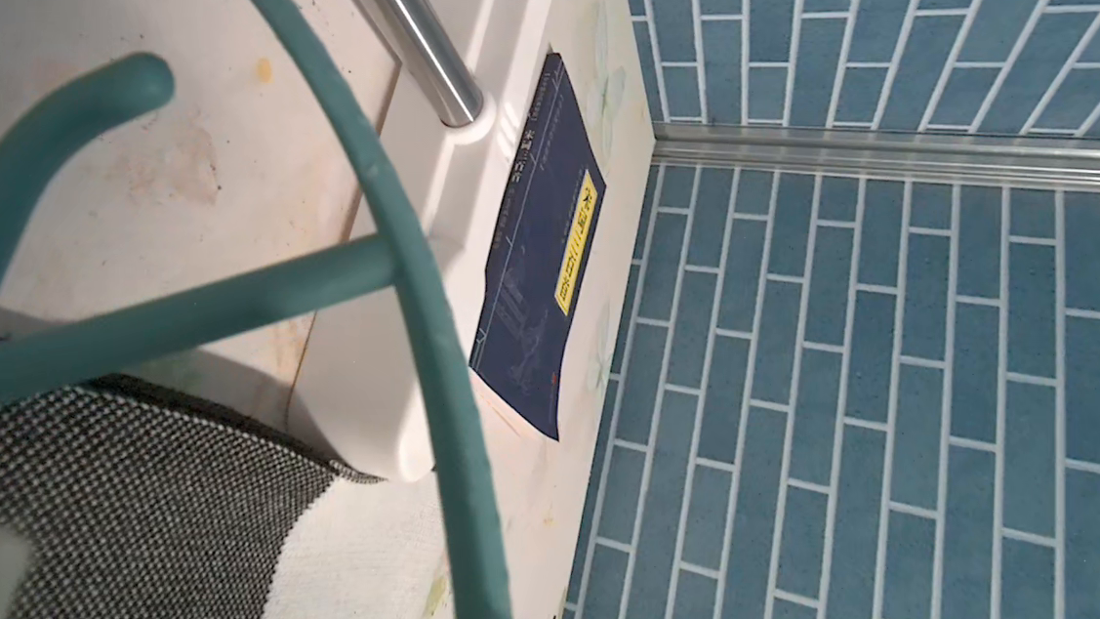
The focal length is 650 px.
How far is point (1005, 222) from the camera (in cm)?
61.9
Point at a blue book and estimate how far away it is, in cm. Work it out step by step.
Position in the image: (550, 196)
Edge pixels: (512, 407), (572, 87)
Span in the image = √((572 − 512)² + (407 − 87)²) = 326 px
Real span ≈ 18.5 cm
Depth = focal length × real span / span in the image = 650 × 18.5 / 326 = 36.9 cm
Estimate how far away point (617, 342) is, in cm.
70.9
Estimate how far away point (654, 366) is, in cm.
68.5
